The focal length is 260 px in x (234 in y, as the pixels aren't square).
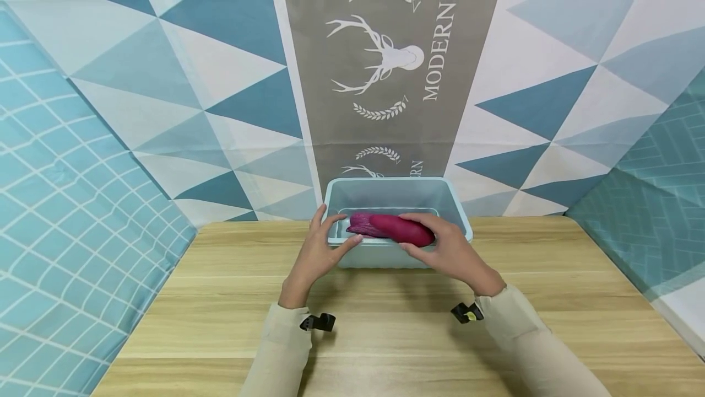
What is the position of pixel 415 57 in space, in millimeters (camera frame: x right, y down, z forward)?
(94, -255, 417)

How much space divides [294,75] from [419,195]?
403 millimetres

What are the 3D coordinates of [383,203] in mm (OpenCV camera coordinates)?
(64, 15, 673)

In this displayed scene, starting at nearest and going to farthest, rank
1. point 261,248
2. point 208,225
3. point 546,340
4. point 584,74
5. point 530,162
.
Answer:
1. point 546,340
2. point 584,74
3. point 530,162
4. point 261,248
5. point 208,225

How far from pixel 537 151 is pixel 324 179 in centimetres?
47.0

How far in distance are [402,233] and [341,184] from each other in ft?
0.808

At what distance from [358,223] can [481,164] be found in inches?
12.44

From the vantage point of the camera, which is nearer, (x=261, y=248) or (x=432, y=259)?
(x=432, y=259)

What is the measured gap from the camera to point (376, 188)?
0.635 metres

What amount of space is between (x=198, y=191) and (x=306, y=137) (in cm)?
31.2

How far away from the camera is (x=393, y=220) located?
0.439m

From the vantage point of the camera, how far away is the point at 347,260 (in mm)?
569

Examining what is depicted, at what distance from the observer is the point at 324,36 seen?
0.399m

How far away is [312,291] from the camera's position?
0.541m

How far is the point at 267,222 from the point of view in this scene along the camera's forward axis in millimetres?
707

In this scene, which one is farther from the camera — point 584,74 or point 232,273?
point 232,273

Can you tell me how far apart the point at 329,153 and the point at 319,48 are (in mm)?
223

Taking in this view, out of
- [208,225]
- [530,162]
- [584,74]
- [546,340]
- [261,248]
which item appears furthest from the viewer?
[208,225]

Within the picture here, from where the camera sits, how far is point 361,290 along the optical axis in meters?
0.539

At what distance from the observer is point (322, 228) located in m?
0.469

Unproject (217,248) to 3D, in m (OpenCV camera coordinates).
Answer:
(-0.348, 0.138, 0.632)

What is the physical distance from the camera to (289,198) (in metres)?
0.668

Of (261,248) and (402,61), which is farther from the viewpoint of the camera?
(261,248)
